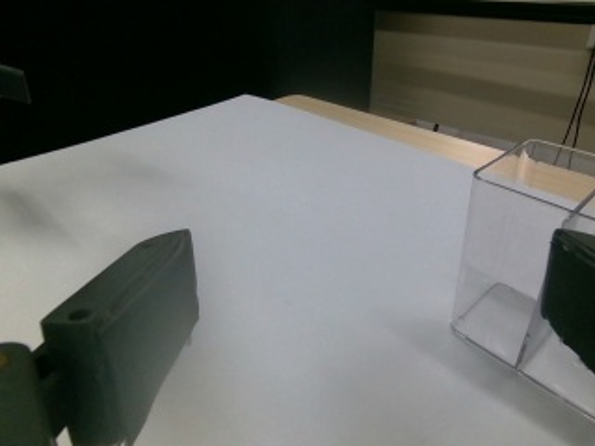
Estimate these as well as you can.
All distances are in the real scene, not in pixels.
### I'd like to know the distance between the spot at pixel (534, 38) and the spot at pixel (515, 205). Use a full sentence.
From the spot at pixel (534, 38) to the spot at pixel (515, 205) it is 54.7 inches.

### Depth of the spot at pixel (515, 205) from the viewer? Use a full sentence.
From the lens, the spot at pixel (515, 205) is about 6.3 inches away.

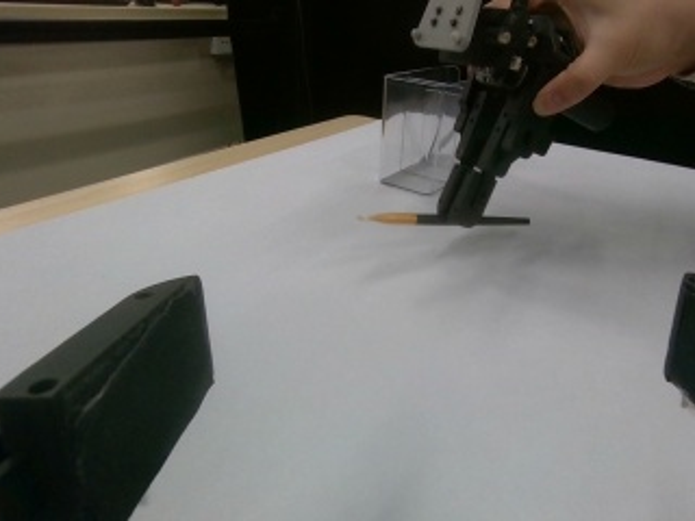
### I'd like to know the distance between the spot at pixel (385, 150) and the spot at pixel (559, 331). Use a full sentence.
From the spot at pixel (385, 150) to the spot at pixel (559, 331) it is 9.7 inches.

### Depth of the spot at pixel (40, 79) from the viewer? Use a full sentence.
From the lens, the spot at pixel (40, 79) is about 52.6 inches away.

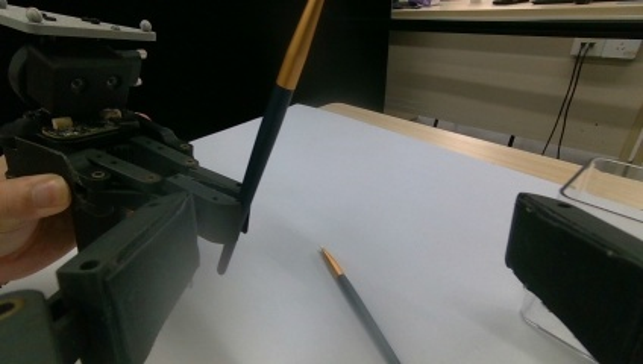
### I'd like to know the distance between the spot at pixel (90, 76) and the spot at pixel (196, 202). Use a full sentence.
From the spot at pixel (90, 76) to the spot at pixel (196, 202) it is 3.6 inches.

### Depth of the spot at pixel (90, 76) from the viewer? Use a full sentence.
From the lens, the spot at pixel (90, 76) is about 6.6 inches away.

